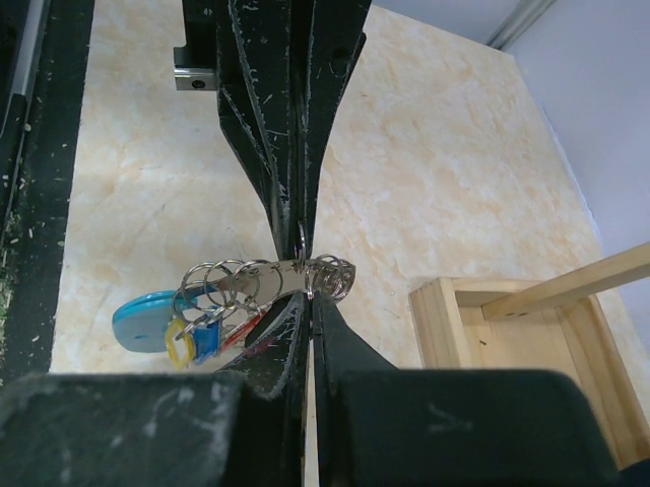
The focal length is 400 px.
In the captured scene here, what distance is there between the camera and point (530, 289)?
1.280ft

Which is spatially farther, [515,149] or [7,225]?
[515,149]

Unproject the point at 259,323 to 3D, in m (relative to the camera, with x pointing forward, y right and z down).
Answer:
(0.176, -0.029, 0.034)

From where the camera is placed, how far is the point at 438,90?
0.607 m

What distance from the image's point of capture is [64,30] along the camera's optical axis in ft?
1.276

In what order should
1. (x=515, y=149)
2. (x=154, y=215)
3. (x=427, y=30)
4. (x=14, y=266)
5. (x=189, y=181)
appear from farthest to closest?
(x=427, y=30), (x=515, y=149), (x=189, y=181), (x=154, y=215), (x=14, y=266)

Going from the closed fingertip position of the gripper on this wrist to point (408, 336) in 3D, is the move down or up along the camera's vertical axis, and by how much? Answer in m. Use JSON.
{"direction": "down", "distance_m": 0.069}

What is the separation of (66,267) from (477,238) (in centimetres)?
43.8

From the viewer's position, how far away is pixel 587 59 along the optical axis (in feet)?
2.145

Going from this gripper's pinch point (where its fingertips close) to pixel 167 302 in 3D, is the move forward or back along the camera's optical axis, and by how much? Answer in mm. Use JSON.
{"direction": "forward", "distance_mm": 21}

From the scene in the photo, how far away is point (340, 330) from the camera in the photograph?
104 millimetres

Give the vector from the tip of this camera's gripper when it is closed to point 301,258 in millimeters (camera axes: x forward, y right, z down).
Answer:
(16, -6, -15)

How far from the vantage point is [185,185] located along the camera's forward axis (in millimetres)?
362

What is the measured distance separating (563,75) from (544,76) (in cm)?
3.7

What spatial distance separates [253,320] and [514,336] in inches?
14.72

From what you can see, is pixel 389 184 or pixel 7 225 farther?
pixel 389 184

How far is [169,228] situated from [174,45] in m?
0.223

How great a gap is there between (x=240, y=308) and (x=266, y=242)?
20.8 cm

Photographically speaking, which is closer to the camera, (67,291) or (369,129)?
(67,291)

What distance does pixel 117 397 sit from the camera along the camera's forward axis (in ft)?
0.107

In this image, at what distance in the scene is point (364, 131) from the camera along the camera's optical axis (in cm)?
49.6

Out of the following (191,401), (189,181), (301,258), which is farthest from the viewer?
(189,181)

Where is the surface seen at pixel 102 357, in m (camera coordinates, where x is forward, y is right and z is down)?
(0.279, -0.158, 0.079)

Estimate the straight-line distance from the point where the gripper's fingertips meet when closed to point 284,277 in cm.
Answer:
2.3

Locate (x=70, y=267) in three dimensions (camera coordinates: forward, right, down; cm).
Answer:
(29.5, -19.1, 1.5)

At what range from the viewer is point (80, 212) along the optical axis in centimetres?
31.5

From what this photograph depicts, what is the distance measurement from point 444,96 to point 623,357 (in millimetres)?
443
